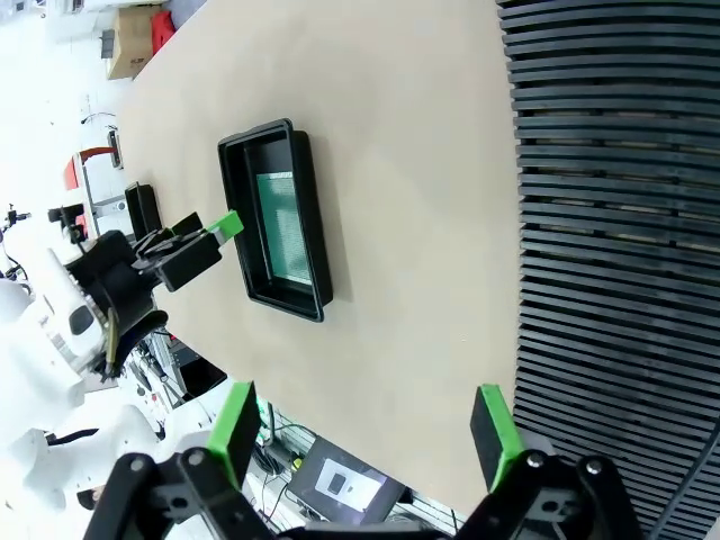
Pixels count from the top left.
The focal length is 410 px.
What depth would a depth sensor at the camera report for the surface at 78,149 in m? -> About 2.572 m
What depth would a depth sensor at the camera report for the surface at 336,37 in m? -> About 0.286 m
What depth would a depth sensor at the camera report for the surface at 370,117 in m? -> About 0.293 m
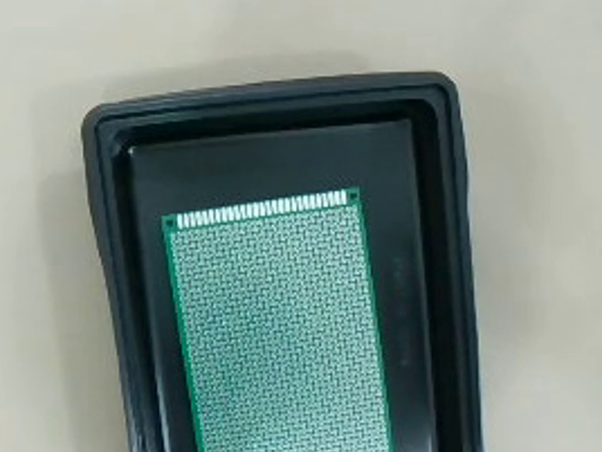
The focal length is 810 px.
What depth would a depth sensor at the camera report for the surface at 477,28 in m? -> About 0.337 m
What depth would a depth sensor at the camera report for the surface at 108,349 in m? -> About 0.316 m
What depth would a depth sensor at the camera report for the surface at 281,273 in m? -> About 0.322 m
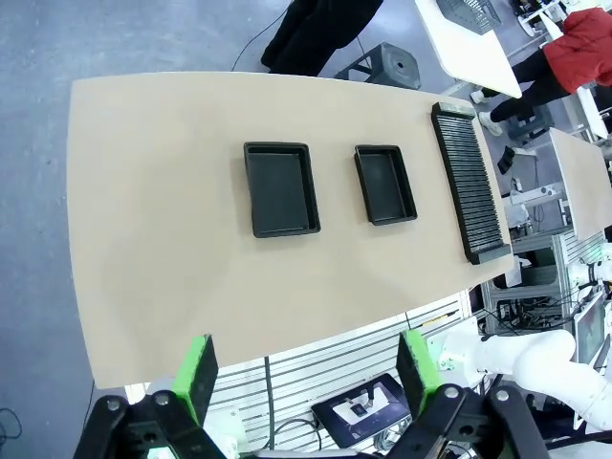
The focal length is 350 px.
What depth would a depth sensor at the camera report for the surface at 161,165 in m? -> About 0.599 m
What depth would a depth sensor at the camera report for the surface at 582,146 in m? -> About 1.630 m
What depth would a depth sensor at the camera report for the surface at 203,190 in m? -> About 0.627 m
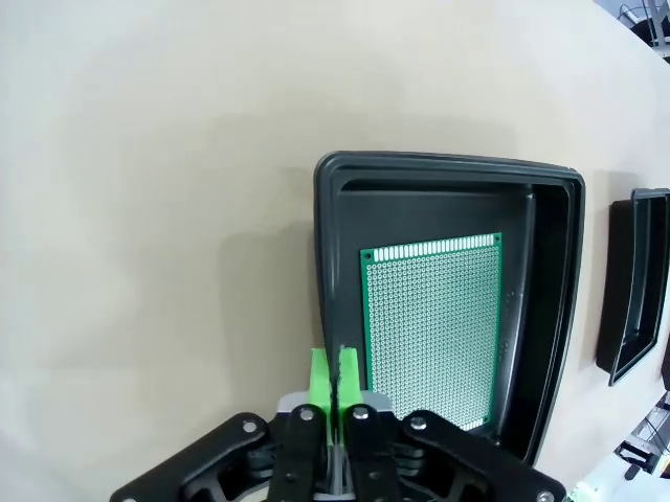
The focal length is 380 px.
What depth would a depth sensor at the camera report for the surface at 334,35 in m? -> About 0.164 m
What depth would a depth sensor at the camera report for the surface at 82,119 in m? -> About 0.127 m
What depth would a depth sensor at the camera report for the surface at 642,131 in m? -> About 0.303 m
